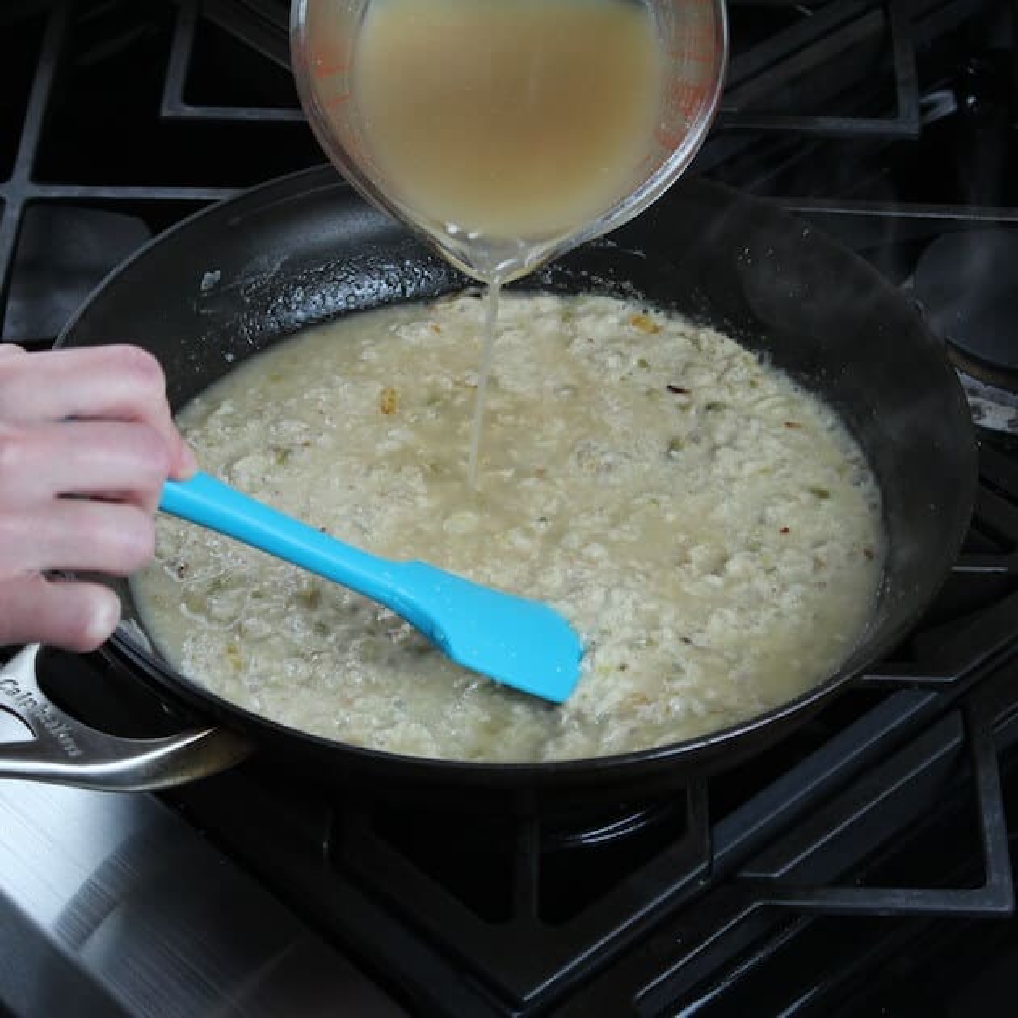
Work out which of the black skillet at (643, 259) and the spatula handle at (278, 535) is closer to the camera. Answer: The spatula handle
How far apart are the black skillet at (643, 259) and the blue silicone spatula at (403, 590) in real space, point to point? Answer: Approx. 24.5 cm
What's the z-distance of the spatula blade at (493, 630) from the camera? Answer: Approx. 70.5 cm
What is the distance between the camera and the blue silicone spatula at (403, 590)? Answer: Approx. 69.6 cm
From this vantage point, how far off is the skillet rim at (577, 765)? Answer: Approx. 61.9 cm
